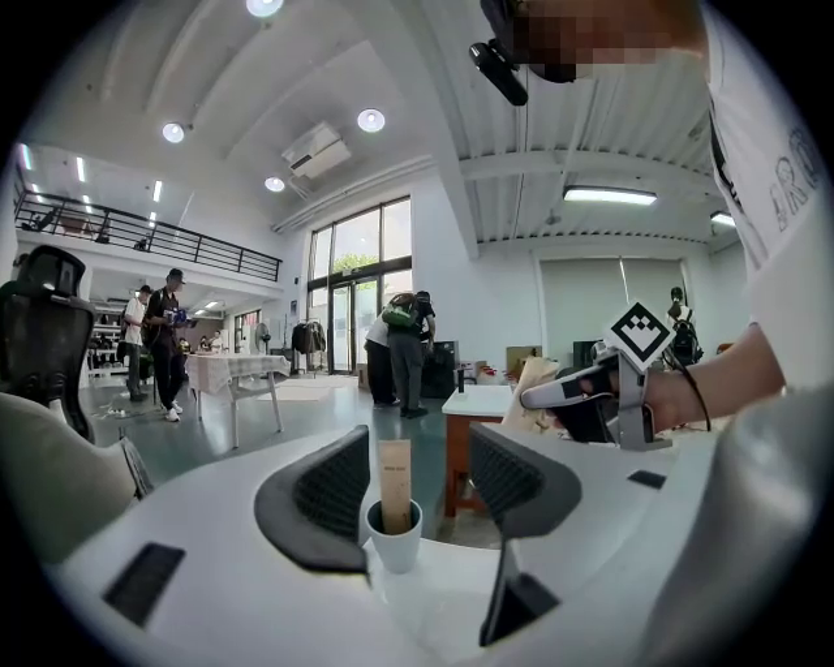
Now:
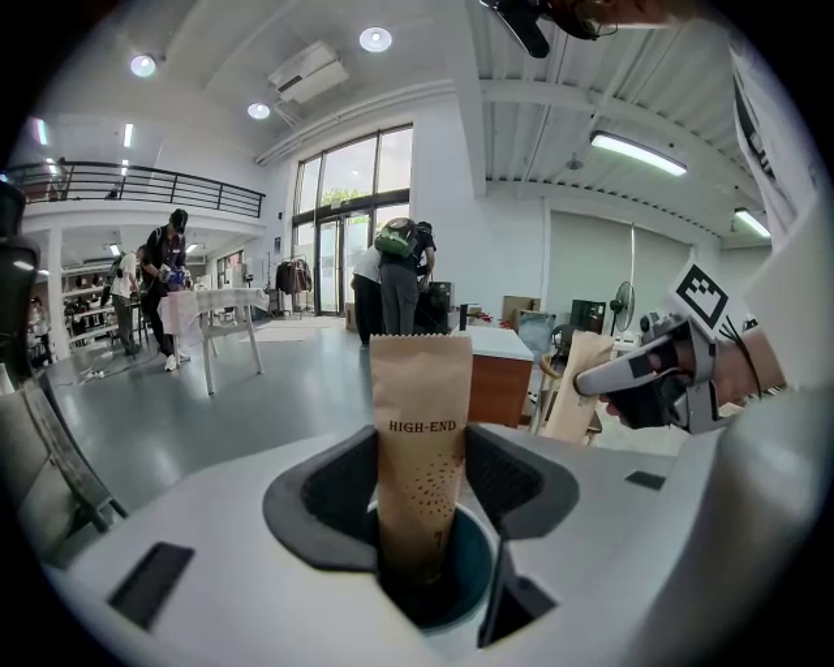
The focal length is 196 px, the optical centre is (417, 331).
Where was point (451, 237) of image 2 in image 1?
[451, 300]
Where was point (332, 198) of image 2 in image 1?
[343, 264]
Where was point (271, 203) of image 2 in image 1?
[288, 269]
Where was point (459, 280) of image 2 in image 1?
[461, 338]
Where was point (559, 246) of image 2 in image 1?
[553, 293]
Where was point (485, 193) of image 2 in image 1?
[478, 255]
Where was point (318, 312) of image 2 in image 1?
[331, 370]
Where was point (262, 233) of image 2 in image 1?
[280, 296]
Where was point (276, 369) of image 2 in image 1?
[295, 428]
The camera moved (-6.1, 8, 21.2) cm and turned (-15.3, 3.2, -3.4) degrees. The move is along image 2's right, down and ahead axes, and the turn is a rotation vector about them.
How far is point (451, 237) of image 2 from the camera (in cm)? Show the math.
In image 1: (451, 300)
Lens distortion: small
Without the rotation = (451, 300) rotated by (15.3, -3.2, 3.4) degrees = (446, 245)
Parallax in y = 245 - 237 = 8 px, too small to triangulate
Estimated depth ≈ 310.6 cm
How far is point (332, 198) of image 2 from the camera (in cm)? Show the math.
In image 1: (343, 264)
Lens distortion: too large to triangulate
Estimated depth ≈ 396.3 cm
